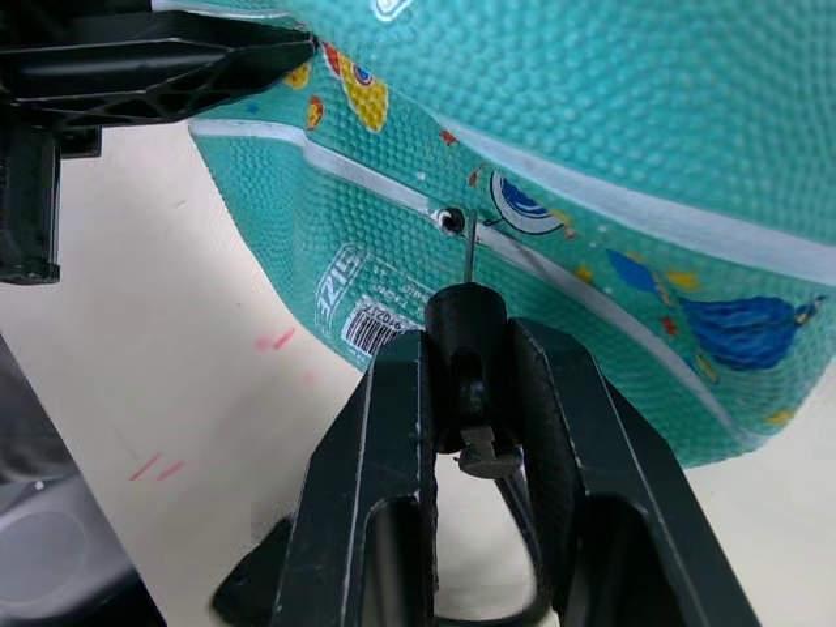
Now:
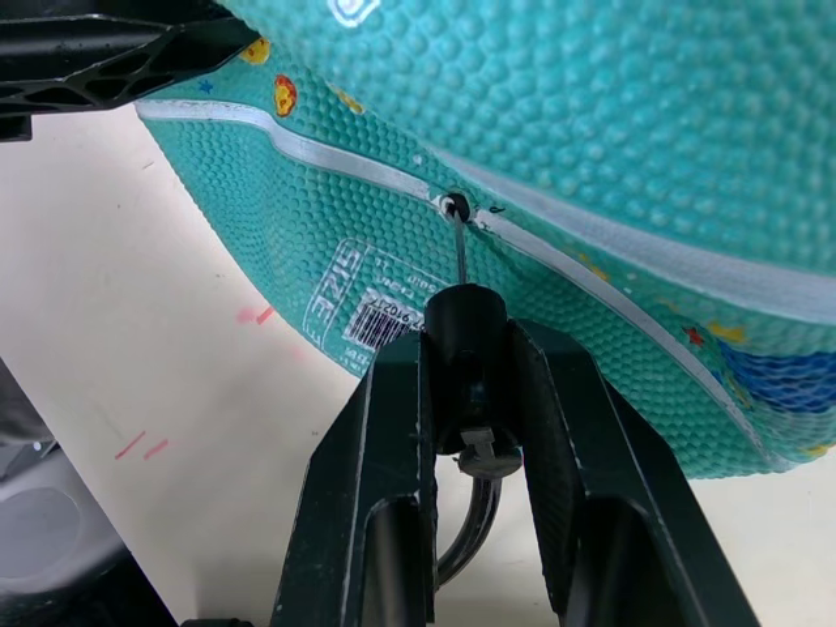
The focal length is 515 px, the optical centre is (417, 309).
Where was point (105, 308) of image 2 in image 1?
[129, 333]
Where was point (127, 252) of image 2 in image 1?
[153, 281]
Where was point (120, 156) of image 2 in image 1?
[153, 192]
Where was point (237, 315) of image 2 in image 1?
[254, 342]
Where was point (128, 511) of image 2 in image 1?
[139, 531]
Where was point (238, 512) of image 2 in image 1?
[246, 534]
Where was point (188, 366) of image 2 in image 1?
[206, 390]
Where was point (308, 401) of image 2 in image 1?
[319, 426]
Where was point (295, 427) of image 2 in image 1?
[306, 451]
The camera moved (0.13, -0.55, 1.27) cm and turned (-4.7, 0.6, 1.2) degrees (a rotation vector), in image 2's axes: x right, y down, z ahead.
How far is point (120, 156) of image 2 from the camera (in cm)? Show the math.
In image 1: (153, 192)
Lens distortion: small
With the camera's turn undone = (153, 192) rotated by (4.7, -0.6, -1.2) degrees = (137, 152)
Disparity in x = 137 − 120 = 17 px
Pixels from centre = 137 − 417 = -280 px
Depth = (focal length × move right − pixels from centre × move ahead) ÷ disparity = (515 × 0.13 − (-280) × 1.27) ÷ 17 = (66.95 − (-355.6)) ÷ 17 = 422.55 ÷ 17 = 24.9 cm
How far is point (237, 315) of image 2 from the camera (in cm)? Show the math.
In image 1: (254, 342)
Lens distortion: small
With the camera's turn undone = (254, 342) rotated by (4.7, -0.6, -1.2) degrees = (249, 303)
Disparity in x = 249 − 237 = 12 px
Pixels from centre = 249 − 417 = -168 px
Depth = (focal length × move right − pixels from centre × move ahead) ÷ disparity = (515 × 0.13 − (-168) × 1.27) ÷ 12 = (66.95 − (-213.36)) ÷ 12 = 280.31 ÷ 12 = 23.4 cm
